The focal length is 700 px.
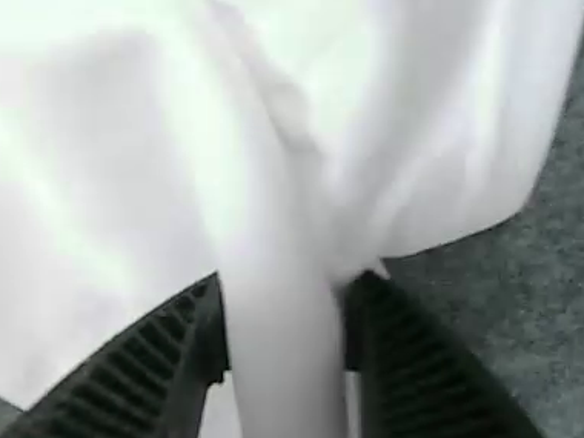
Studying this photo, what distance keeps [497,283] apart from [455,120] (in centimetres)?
4.0

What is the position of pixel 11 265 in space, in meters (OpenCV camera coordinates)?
(-0.056, 0.009, 0.141)

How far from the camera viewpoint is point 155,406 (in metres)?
0.097

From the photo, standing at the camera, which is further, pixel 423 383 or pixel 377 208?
pixel 377 208

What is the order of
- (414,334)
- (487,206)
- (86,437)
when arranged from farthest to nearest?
(487,206), (414,334), (86,437)

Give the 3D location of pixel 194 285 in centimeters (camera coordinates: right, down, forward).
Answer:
(-1.8, 1.2, 12.7)

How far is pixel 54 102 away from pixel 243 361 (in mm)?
59

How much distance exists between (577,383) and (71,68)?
0.123 meters

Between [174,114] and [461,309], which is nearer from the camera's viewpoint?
[174,114]

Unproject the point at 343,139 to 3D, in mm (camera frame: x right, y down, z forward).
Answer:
(9, -14, 123)

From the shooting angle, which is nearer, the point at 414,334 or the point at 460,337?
the point at 414,334

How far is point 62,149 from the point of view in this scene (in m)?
0.129

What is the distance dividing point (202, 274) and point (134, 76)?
41 millimetres

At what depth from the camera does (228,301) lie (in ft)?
0.425

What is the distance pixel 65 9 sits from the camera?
12.0cm

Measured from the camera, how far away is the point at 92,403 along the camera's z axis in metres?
0.098

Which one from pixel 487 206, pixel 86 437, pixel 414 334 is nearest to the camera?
pixel 86 437

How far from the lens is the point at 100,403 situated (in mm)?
98

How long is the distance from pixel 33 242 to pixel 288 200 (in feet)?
0.172

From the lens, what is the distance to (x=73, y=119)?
0.126 m

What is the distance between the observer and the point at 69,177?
0.432ft

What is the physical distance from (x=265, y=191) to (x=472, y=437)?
0.184 ft

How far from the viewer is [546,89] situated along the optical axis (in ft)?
0.396
